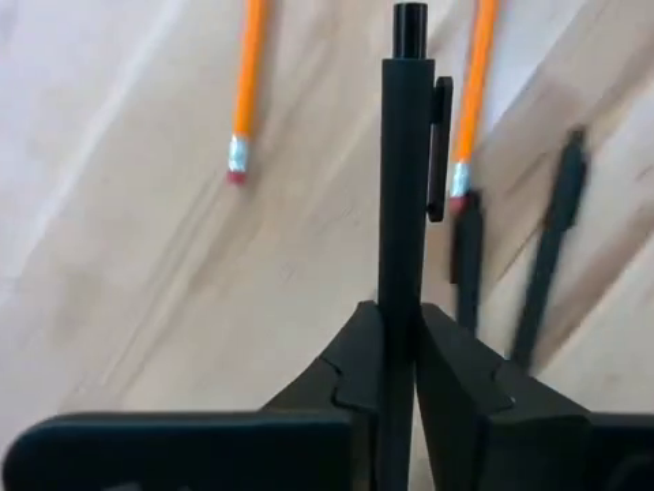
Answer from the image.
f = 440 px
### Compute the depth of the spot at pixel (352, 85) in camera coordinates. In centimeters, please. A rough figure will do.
Estimated at 18 centimeters.

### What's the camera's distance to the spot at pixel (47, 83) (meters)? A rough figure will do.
The camera is 0.19 meters from the spot at pixel (47, 83).

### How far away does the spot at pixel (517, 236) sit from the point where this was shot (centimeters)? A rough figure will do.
It's roughly 19 centimeters from the lens.

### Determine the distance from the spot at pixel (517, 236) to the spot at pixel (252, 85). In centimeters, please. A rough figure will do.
They're about 13 centimeters apart.

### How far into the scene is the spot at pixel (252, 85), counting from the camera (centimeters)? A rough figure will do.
It's roughly 18 centimeters from the lens.

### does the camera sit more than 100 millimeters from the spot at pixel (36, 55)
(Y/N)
Y

